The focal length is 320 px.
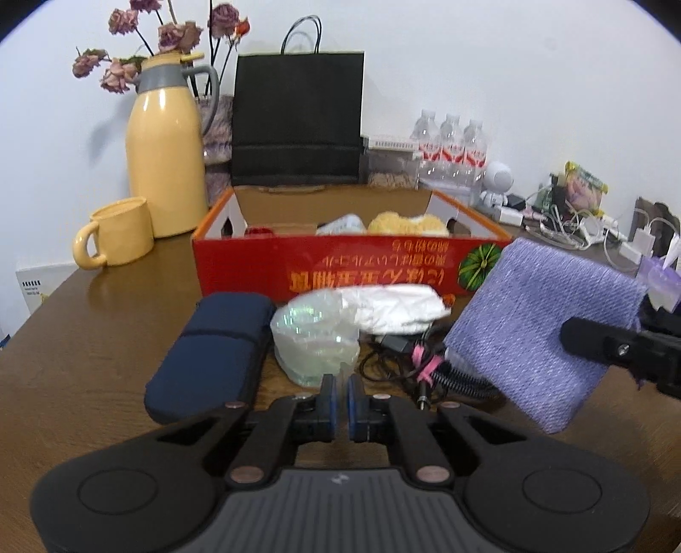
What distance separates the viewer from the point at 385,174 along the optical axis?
1.936 feet

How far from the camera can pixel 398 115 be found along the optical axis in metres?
0.62

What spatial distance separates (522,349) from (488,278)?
2.03 inches

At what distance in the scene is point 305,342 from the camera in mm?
189

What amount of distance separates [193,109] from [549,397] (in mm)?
578

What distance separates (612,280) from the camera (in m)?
0.12

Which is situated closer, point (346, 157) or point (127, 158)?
point (127, 158)

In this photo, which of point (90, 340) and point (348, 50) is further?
point (348, 50)

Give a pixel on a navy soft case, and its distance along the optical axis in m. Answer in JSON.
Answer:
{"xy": [212, 353], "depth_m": 0.196}

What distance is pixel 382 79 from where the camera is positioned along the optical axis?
1.886ft

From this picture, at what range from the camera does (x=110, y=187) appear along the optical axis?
2.069 feet

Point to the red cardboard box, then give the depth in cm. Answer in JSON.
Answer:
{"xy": [323, 265], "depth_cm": 28.4}

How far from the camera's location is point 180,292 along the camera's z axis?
0.32m

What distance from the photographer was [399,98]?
60.1 centimetres

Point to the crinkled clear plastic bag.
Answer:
(315, 335)

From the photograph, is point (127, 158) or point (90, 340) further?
point (127, 158)

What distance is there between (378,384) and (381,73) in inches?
26.83

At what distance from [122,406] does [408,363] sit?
21.7cm

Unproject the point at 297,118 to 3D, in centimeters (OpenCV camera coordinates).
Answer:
(-8.5, -36.3, 52.6)

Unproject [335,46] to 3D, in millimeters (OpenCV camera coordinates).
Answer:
(-14, -581, 524)
